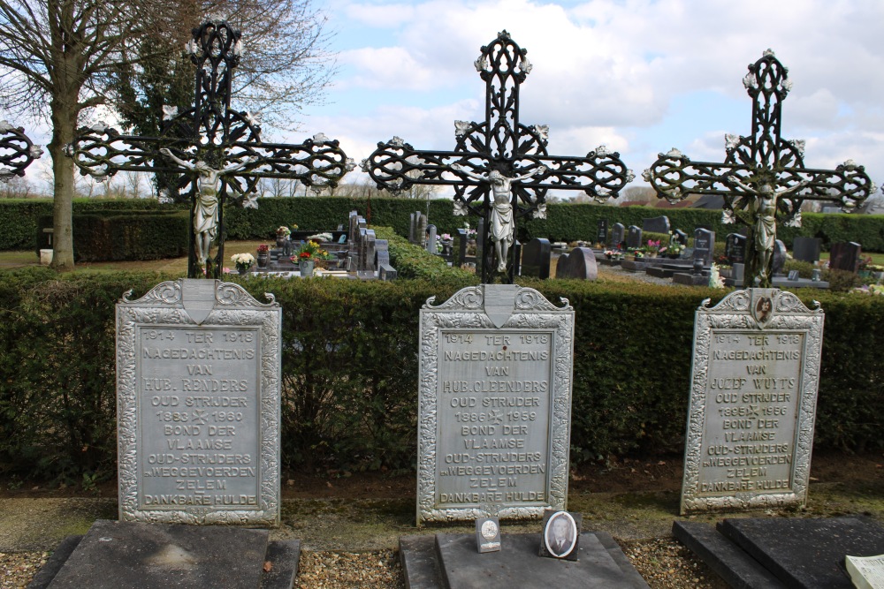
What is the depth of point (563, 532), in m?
3.719
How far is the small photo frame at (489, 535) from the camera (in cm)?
373.0
